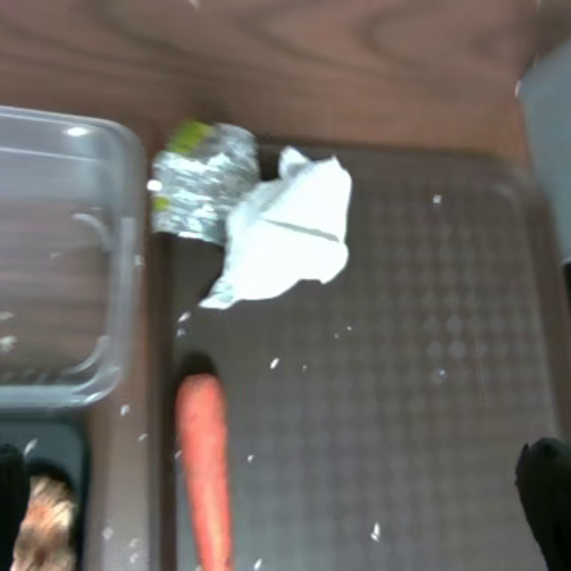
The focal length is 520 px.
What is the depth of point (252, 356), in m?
0.331
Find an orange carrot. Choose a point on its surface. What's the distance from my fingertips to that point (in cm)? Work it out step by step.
Where the fingertips would meet: pixel (269, 468), depth: about 9.5 cm
Orange carrot: pixel (202, 429), depth: about 28.9 cm
Forward = object depth - fingertip depth = 28.9 - 9.5 = 19.4 cm
Right of the fingertips: about -4.0 cm
Down from the fingertips: about 4.6 cm
Total distance = sqrt(forward^2 + right^2 + down^2) = sqrt(19.4^2 + (-4.0)^2 + 4.6^2) = 20.3 cm
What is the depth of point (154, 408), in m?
0.313
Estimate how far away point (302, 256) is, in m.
0.319
